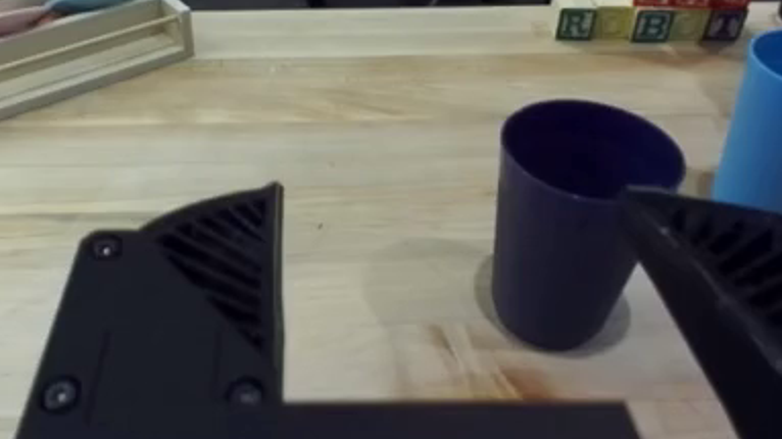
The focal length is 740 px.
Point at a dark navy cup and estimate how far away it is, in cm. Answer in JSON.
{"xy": [587, 150], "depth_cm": 35.8}
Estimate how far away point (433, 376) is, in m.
0.35
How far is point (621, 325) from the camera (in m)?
0.38
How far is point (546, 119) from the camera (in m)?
0.35
